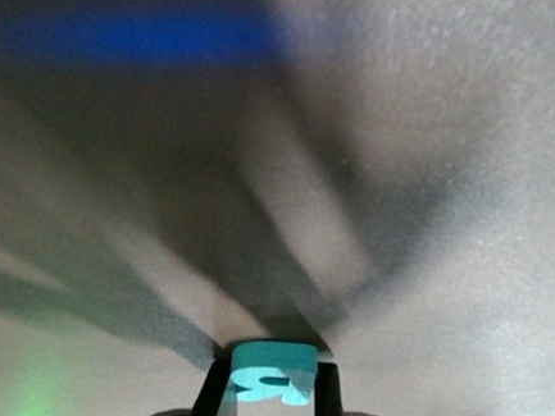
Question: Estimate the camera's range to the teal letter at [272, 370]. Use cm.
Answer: Maybe 14.1 centimeters.

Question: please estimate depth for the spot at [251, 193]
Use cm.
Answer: Depth: 8.9 centimeters.

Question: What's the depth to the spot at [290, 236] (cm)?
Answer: Approximately 10.0 centimeters.

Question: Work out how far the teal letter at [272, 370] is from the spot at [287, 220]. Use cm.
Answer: About 6.3 centimeters, straight-line.

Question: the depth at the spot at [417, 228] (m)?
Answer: Estimated at 0.098 meters.

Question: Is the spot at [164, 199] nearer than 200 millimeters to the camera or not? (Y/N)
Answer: Y

